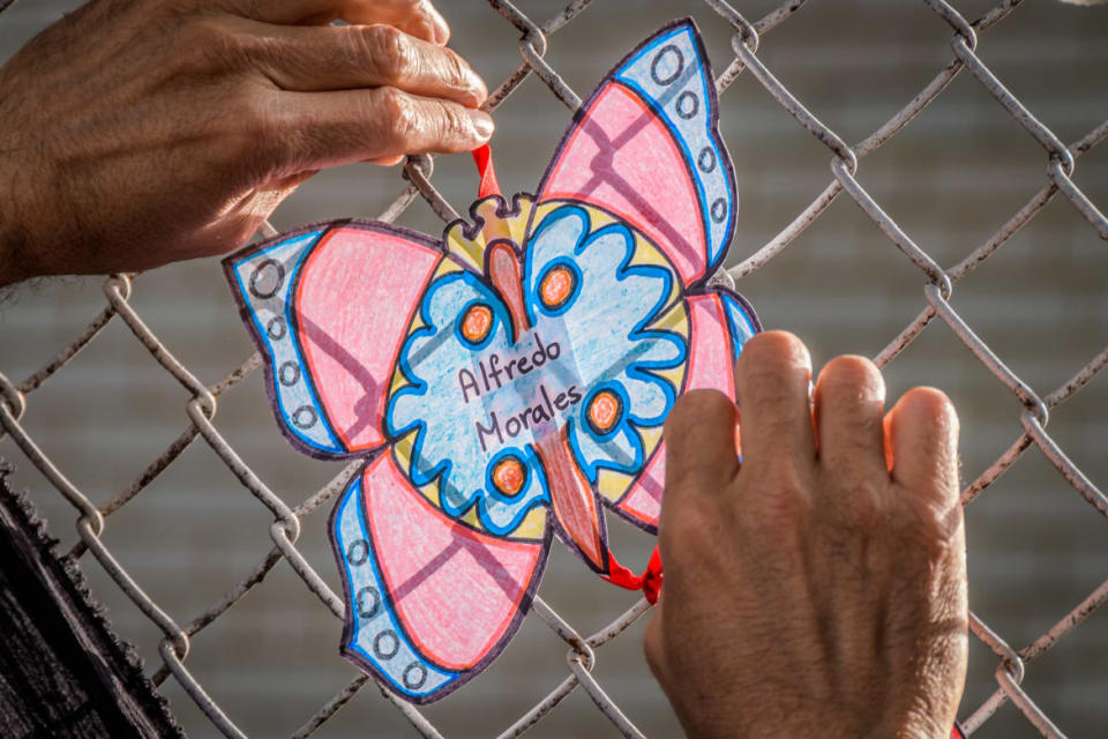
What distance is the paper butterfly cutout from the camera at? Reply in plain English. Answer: 44.8 cm.
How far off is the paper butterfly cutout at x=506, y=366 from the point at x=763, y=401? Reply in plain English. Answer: I get 9.4 cm.
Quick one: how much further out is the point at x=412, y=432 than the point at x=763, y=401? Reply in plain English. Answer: That's about 7.1 cm.
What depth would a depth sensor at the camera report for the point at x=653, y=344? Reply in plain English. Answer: 44.7 cm from the camera.
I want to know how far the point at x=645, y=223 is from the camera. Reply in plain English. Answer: 44.7 cm.
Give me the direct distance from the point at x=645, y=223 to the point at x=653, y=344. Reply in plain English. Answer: I'd say 3.9 cm.
